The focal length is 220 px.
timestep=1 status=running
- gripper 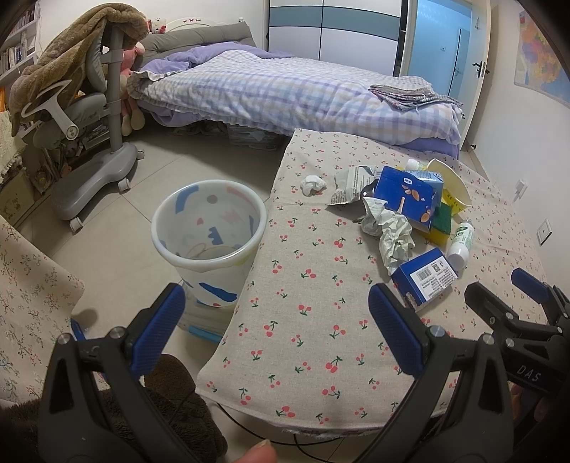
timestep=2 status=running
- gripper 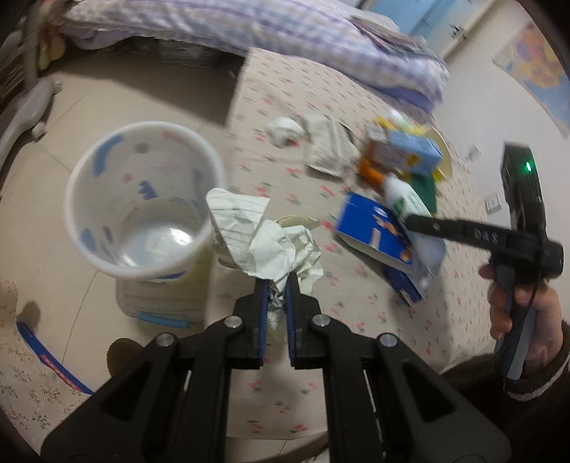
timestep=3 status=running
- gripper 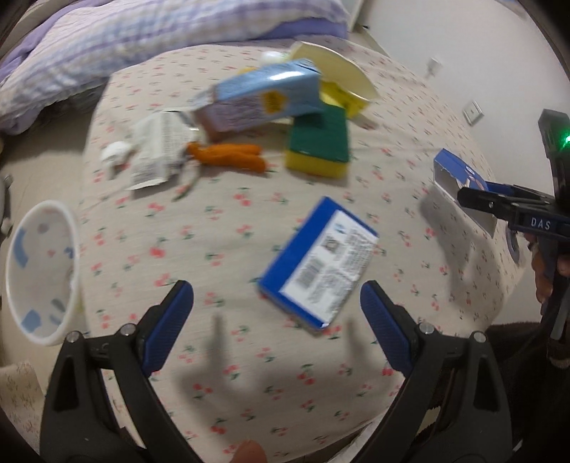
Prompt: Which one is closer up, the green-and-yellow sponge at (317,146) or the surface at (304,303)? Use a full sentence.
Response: Of the green-and-yellow sponge at (317,146) and the surface at (304,303), the shallower in depth is the surface at (304,303).

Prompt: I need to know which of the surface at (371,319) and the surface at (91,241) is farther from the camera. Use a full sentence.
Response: Between the surface at (371,319) and the surface at (91,241), the more distant from the lens is the surface at (91,241).

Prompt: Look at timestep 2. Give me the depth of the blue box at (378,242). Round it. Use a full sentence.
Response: The range from the camera to the blue box at (378,242) is 21cm.

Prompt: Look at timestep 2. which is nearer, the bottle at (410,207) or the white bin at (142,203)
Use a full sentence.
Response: The bottle at (410,207) and the white bin at (142,203) differ in depth, and the closer of them is the bottle.

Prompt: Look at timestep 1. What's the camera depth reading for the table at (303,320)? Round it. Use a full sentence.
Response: The camera depth at the table at (303,320) is 21cm.

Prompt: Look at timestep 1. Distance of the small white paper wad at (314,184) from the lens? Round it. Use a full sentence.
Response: The small white paper wad at (314,184) has a depth from the camera of 35cm.

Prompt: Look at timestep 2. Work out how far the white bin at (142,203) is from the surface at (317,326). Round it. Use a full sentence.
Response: The estimated distance from the surface at (317,326) to the white bin at (142,203) is 38cm.

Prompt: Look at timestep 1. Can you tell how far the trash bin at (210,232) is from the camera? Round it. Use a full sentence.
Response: The picture puts the trash bin at (210,232) at a depth of 47cm.

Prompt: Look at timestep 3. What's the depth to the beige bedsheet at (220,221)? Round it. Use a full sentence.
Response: The distance from the camera to the beige bedsheet at (220,221) comes out to 18cm.

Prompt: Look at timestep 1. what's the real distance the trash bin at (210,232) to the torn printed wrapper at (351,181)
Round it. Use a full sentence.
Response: The estimated distance from the torn printed wrapper at (351,181) to the trash bin at (210,232) is 31cm.

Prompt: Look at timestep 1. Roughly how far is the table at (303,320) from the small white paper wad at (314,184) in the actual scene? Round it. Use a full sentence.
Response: The straight-line distance between the table at (303,320) and the small white paper wad at (314,184) is 22cm.

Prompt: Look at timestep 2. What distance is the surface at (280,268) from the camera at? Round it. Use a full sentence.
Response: The camera sees the surface at (280,268) at a depth of 12cm.

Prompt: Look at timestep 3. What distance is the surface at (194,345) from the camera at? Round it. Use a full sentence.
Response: The camera is separated from the surface at (194,345) by 14cm.

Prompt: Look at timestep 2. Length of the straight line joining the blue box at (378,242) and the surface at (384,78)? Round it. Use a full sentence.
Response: distance from the blue box at (378,242) to the surface at (384,78) is roughly 41cm

